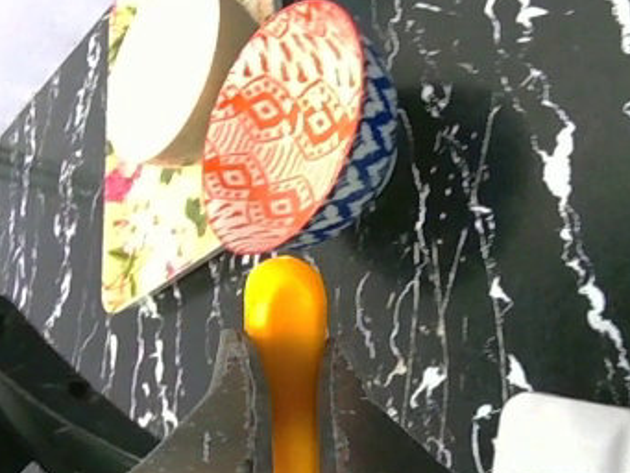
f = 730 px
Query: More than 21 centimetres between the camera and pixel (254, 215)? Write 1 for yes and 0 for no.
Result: 1
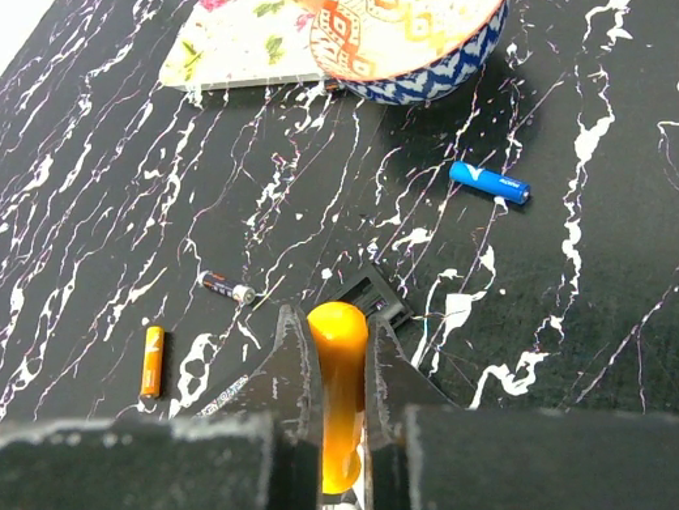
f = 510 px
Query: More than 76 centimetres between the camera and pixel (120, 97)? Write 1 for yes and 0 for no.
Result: 0
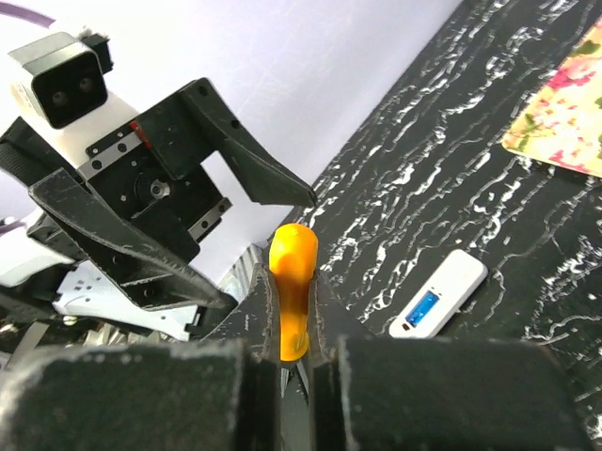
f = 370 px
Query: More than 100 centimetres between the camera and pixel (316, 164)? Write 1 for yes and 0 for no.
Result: 0
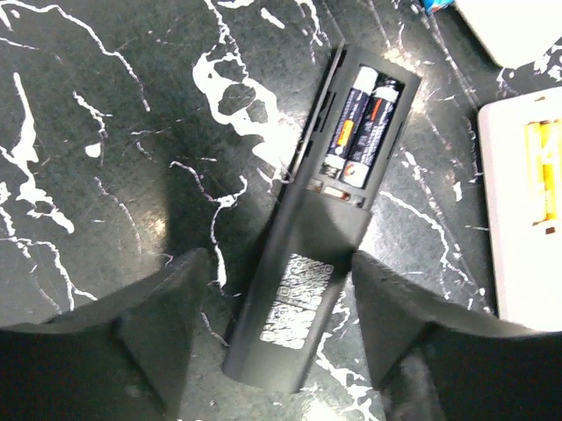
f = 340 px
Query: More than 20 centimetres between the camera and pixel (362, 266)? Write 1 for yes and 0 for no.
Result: 0
